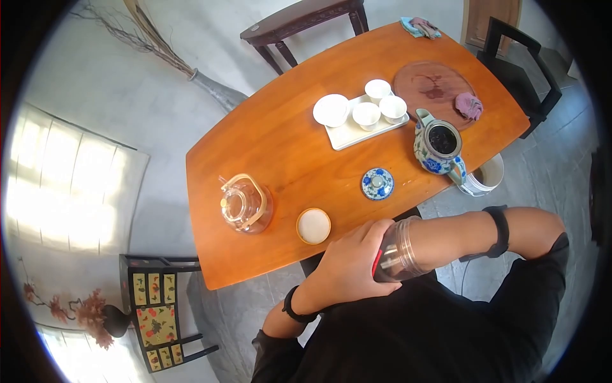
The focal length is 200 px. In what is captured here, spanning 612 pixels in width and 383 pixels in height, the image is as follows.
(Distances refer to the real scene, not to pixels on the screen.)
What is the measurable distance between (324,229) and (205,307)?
1.849 meters

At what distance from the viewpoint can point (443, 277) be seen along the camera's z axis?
88.8cm

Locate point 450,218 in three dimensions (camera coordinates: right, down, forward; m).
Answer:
(0.178, 0.028, 0.197)

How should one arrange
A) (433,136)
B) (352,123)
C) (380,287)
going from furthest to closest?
(352,123), (433,136), (380,287)

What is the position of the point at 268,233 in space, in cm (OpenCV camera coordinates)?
(-10.5, 9.9, 51.4)

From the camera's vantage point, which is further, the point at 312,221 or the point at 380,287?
the point at 312,221

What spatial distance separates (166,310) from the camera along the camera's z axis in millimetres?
984

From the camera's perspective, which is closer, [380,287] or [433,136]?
[380,287]

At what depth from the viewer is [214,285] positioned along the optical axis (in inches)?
21.69

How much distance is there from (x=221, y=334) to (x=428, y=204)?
2.075 meters

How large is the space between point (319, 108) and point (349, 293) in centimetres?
40.4

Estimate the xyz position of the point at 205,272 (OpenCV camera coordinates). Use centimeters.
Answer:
(-35.4, 26.2, 57.6)

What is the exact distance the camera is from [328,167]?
1.540 feet

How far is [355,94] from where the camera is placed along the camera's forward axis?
0.472m

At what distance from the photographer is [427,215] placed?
0.983 metres

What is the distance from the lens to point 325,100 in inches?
17.16

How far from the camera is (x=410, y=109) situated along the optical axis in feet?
1.320

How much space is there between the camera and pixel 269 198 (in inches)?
18.88

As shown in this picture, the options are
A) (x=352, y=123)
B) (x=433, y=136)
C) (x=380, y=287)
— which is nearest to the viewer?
(x=380, y=287)

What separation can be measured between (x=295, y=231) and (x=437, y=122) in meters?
0.407

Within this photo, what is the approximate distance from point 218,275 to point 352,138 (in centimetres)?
56.5

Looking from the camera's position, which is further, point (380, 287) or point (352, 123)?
point (352, 123)

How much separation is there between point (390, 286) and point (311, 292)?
0.357 feet
